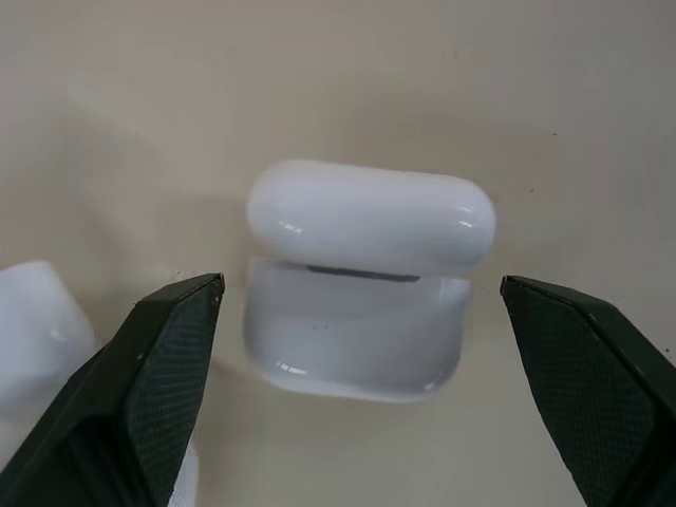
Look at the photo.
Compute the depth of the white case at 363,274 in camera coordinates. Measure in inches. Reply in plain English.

Relative to the camera, the white case at 363,274 sits at a depth of 3.3 in.

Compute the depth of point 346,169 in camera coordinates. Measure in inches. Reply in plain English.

Relative to the camera, point 346,169 sits at a depth of 3.2 in.

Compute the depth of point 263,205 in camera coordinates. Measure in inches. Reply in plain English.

Relative to the camera, point 263,205 sits at a depth of 3.2 in.

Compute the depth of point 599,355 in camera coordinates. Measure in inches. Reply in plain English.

Relative to the camera, point 599,355 sits at a depth of 2.7 in.

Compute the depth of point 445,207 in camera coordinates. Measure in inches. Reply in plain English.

Relative to the camera, point 445,207 sits at a depth of 3.0 in.

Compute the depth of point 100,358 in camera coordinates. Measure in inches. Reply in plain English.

Relative to the camera, point 100,358 sits at a depth of 2.5 in.

